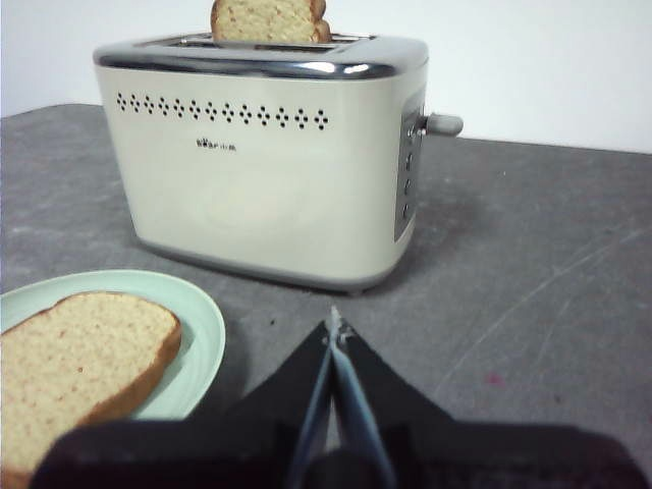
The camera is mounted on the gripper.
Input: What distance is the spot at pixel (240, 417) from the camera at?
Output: 7.8 centimetres
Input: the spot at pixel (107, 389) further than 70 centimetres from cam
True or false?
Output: False
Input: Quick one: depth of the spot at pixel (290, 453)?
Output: 6.9 centimetres
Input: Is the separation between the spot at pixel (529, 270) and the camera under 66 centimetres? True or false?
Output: True
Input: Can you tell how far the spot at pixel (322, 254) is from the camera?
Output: 34.8 centimetres
